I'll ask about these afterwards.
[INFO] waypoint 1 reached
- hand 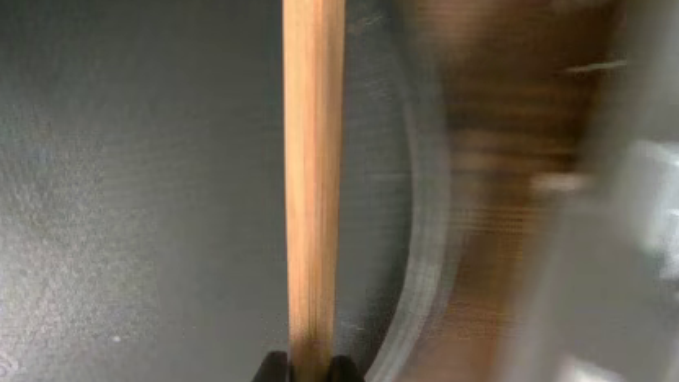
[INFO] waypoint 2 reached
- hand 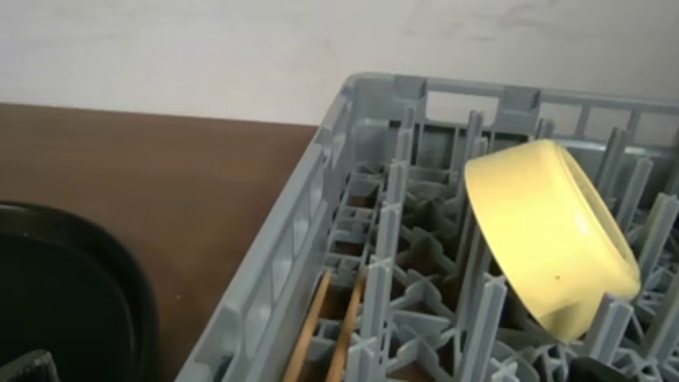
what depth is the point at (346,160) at approx. 46.2 centimeters
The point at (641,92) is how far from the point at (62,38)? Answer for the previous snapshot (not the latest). approx. 22.1 centimeters
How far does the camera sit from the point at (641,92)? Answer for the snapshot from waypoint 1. approx. 19.2 centimeters
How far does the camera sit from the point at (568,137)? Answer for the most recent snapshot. approx. 48.3 centimeters
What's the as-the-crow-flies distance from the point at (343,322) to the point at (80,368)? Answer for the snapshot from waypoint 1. approx. 14.2 centimeters
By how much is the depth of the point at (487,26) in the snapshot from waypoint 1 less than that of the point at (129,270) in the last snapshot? 16.5 centimeters
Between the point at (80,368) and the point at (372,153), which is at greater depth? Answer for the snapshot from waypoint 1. the point at (80,368)
